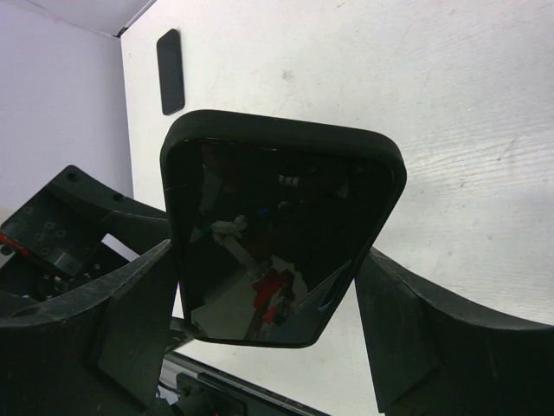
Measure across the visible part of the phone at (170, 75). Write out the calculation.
Real size ≈ 15.4 cm
Edge pixels: (167, 32), (174, 112)
Apparent size = √((174 - 167)² + (112 - 32)²) = 80 px
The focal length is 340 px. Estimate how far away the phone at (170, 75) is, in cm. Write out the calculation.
Distance = focal length · real size / apparent size = 340 · 15.4 / 80 = 65.5 cm
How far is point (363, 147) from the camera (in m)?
0.097
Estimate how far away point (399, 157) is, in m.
0.100
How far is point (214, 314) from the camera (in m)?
0.160
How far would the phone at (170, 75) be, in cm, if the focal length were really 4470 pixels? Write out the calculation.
Distance = focal length · real size / apparent size = 4470 · 15.4 / 80 = 860.5 cm
